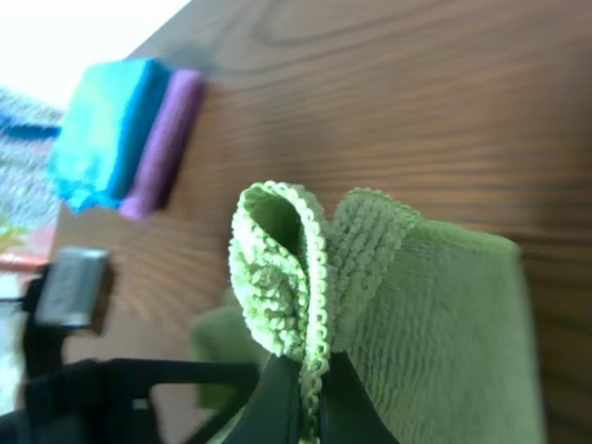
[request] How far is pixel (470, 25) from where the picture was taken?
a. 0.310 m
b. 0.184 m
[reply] b.
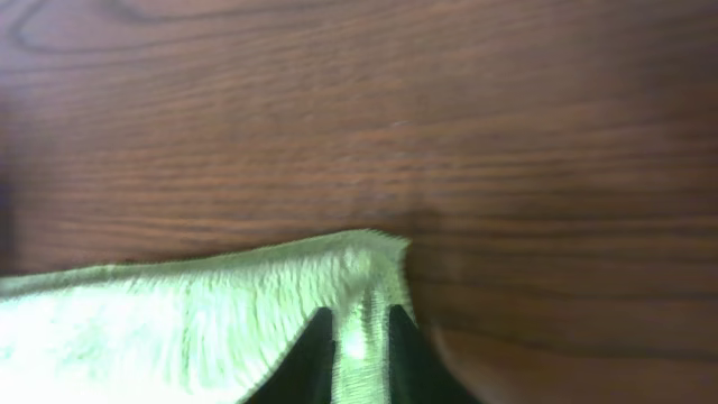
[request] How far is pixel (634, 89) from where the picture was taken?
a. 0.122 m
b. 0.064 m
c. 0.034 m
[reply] a.
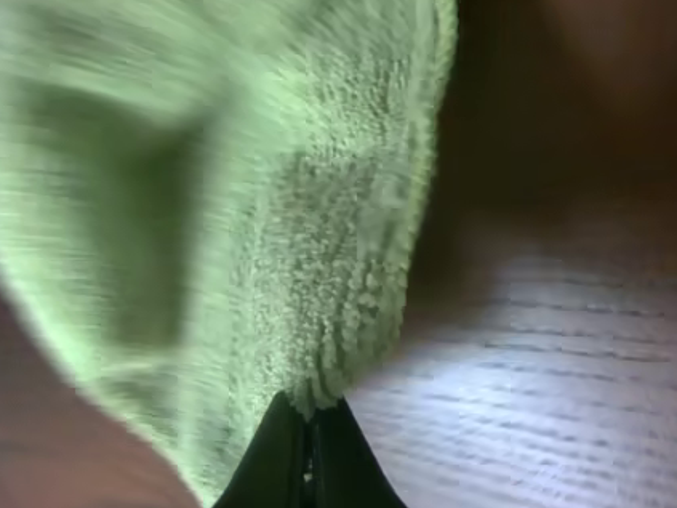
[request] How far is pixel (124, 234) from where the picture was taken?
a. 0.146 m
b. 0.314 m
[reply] a.
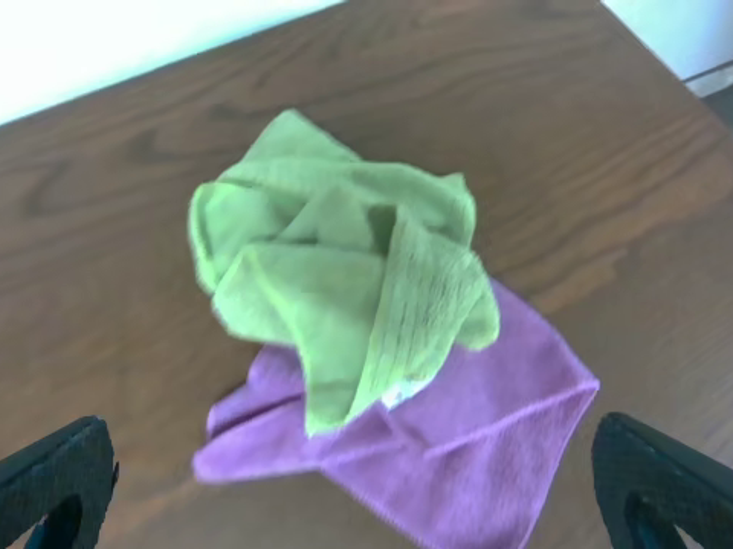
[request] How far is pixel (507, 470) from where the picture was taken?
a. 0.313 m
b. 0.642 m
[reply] a.
